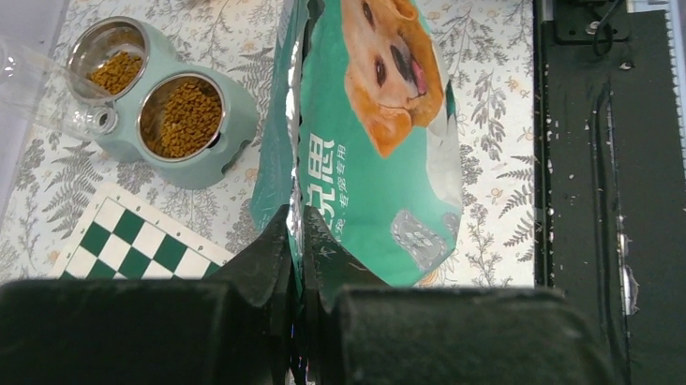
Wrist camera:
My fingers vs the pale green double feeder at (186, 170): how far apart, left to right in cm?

Roughly 13.9 centimeters to the left.

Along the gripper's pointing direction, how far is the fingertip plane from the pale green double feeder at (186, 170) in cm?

That'd be 22.4 centimeters.

